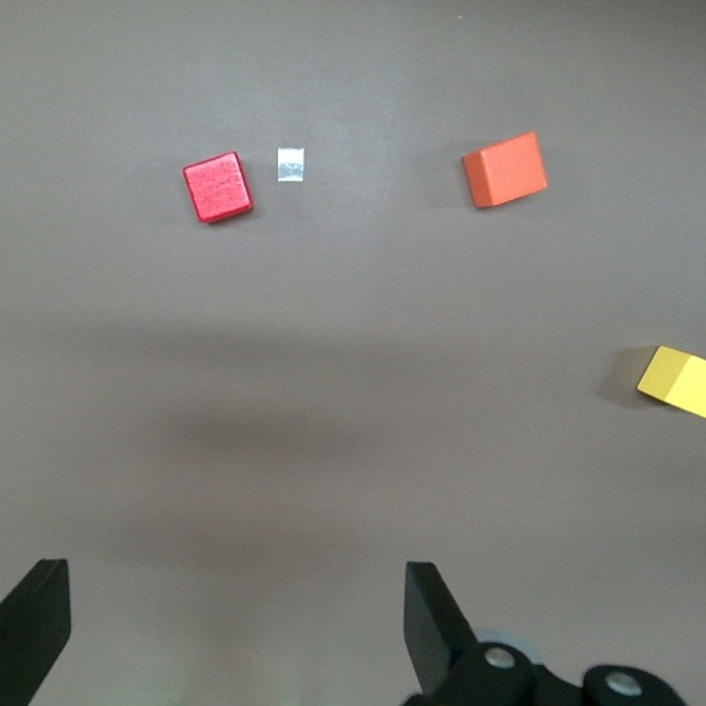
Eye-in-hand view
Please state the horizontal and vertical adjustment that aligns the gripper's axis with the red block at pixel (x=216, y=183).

The alignment correction needed for the red block at pixel (x=216, y=183) in the tool frame is 0.041 meters left and 0.186 meters up.

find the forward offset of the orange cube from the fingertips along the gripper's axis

Around 0.343 meters to go.

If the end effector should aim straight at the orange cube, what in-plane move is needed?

Move the gripper 0.207 meters right and 0.196 meters up.

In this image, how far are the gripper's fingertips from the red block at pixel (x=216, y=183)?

Something like 0.399 meters.

